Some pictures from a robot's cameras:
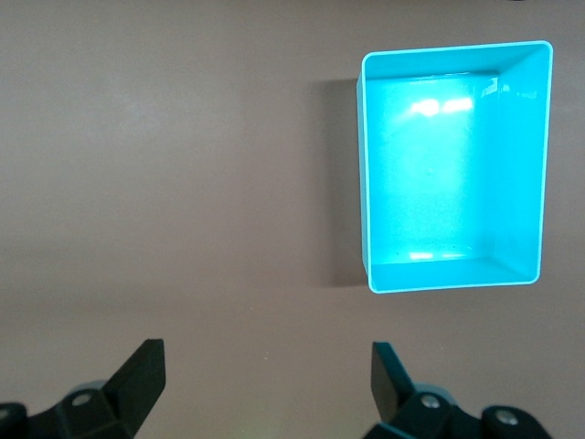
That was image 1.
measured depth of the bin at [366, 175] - 20.0 inches.
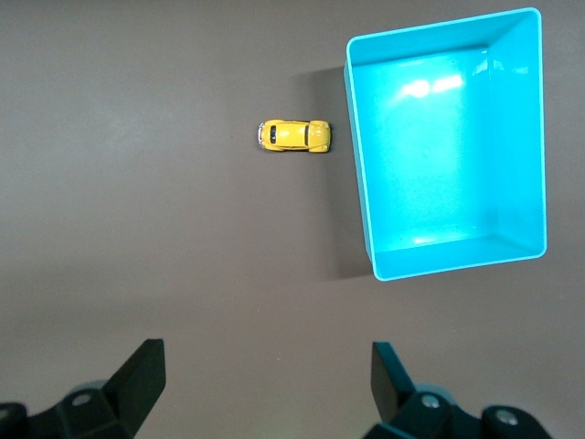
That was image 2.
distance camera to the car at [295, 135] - 20.7 inches.
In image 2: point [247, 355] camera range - 24.7 inches.
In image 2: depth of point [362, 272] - 23.6 inches.
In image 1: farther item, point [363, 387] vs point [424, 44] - Point [363, 387].
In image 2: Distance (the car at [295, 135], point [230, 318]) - 13.0 inches.
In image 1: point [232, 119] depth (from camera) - 22.0 inches.
